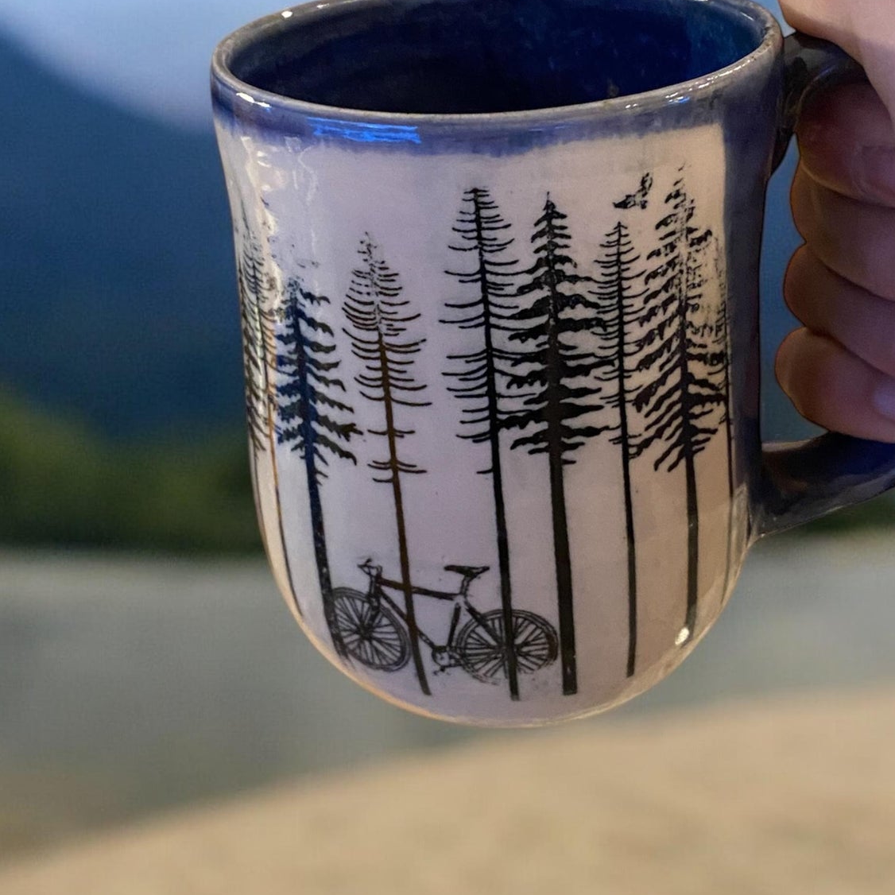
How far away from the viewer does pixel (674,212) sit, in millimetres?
279 mm
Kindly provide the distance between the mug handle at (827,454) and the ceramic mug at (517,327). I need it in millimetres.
83 mm
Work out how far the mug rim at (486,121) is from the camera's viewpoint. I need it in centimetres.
26.3 cm
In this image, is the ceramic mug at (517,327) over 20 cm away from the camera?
yes
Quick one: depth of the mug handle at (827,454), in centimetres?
33.6 cm
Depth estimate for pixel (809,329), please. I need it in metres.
0.383 m
